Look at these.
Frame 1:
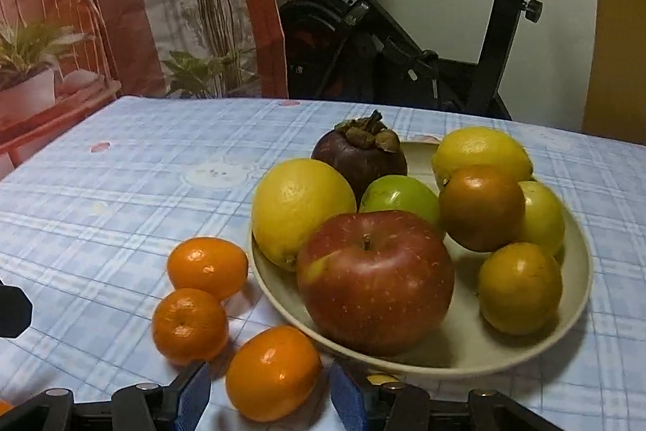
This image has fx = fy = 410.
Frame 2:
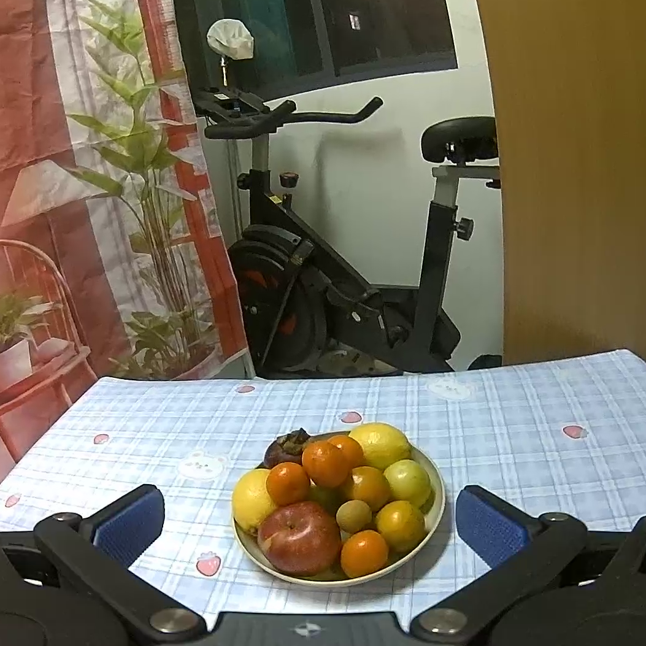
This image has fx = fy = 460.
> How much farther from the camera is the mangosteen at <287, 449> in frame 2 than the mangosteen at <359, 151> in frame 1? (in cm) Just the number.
20.0
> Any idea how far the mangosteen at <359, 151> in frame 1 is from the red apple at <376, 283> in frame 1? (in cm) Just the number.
11.0
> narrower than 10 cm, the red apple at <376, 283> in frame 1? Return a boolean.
true
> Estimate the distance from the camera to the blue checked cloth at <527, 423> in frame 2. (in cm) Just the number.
47.5
